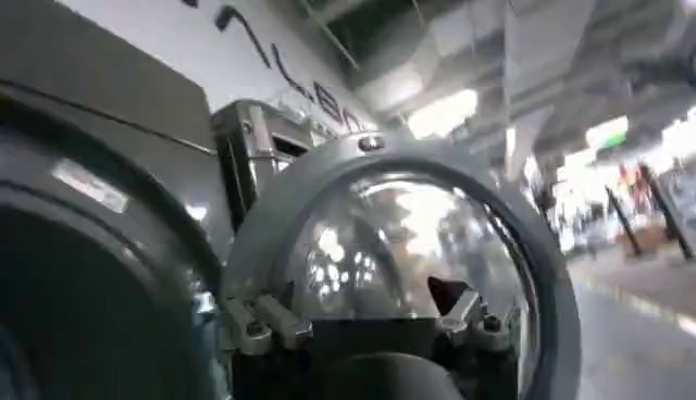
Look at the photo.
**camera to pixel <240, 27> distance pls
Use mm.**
2889 mm

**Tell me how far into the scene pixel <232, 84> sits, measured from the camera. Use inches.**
97.4 in

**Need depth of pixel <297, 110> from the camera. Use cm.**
340.5 cm

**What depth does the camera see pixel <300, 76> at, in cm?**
381.8 cm

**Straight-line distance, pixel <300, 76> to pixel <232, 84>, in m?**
1.473 m

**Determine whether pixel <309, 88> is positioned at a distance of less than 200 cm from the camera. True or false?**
False

